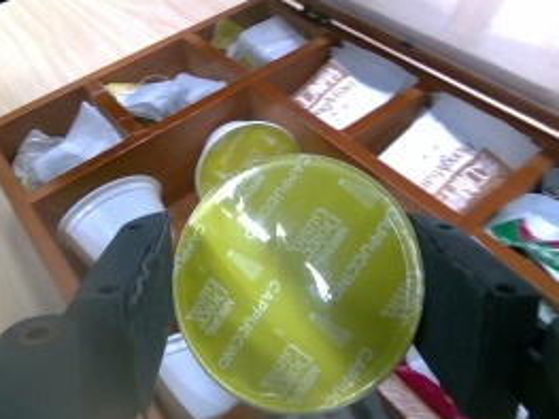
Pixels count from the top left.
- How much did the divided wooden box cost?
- I can't tell the box's price from the photo.
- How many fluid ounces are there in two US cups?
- There are 16 US fluid ounces in two US cups.
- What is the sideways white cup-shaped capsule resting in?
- It is resting in a compartment of the brown wooden box.
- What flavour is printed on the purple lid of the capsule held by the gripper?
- The lid is green, and it says cappuccino.
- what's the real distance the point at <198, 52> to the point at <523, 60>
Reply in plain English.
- I'd say 16.6 cm.
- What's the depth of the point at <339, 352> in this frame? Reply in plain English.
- Estimated at 8.2 cm.
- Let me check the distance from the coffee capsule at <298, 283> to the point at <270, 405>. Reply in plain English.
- Just about 2.2 cm.
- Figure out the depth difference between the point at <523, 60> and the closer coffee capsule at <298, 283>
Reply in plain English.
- Roughly 14.9 cm farther from the camera.
